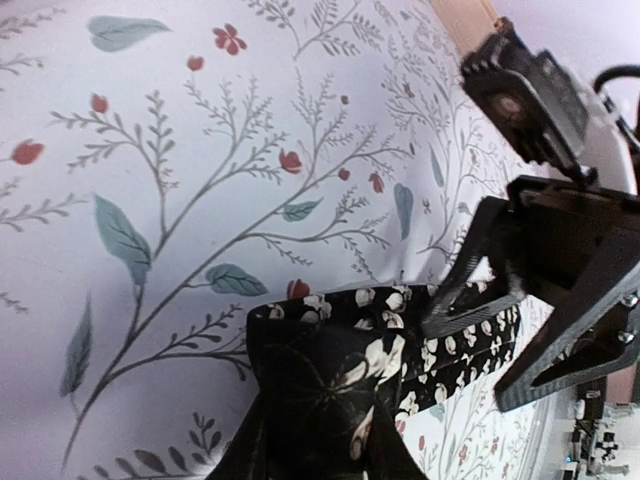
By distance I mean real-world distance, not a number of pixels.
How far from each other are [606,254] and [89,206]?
172mm

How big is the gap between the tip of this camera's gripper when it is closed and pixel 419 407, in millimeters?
92

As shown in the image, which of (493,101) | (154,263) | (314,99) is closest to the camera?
(154,263)

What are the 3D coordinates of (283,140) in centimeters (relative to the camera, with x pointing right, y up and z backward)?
(-1.4, 3.9, -13.6)

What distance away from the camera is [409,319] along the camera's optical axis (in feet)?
0.497

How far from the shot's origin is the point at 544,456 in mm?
372

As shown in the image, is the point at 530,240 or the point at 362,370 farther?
the point at 530,240

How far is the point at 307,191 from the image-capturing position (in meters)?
0.140

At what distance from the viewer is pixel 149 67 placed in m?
0.100

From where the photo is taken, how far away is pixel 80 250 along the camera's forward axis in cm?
7.9

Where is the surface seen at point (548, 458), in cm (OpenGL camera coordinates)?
(38.9, -37.6, -39.6)

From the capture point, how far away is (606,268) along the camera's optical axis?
0.091 metres

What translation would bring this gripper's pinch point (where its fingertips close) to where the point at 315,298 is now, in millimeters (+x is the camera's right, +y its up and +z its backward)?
(-1, 28, -34)

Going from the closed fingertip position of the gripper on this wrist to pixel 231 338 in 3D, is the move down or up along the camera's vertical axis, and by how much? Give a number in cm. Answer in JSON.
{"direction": "up", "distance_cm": 1.8}

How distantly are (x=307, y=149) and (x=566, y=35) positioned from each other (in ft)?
1.907

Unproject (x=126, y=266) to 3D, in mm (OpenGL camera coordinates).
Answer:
(-55, -9, -87)

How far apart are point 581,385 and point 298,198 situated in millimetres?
940

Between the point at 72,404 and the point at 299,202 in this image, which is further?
the point at 299,202

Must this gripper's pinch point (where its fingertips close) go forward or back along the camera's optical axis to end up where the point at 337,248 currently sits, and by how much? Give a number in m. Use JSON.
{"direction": "forward", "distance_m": 0.052}

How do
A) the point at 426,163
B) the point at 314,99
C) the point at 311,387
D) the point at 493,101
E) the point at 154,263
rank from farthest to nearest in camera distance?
the point at 426,163 > the point at 314,99 > the point at 493,101 > the point at 154,263 > the point at 311,387

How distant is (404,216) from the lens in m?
0.185

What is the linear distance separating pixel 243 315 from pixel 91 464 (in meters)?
0.070

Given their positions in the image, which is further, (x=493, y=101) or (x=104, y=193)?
(x=493, y=101)

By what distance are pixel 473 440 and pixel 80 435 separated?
25.1 cm

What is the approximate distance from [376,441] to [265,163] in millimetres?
102

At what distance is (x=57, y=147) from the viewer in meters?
0.077

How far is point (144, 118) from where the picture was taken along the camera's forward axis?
0.098m
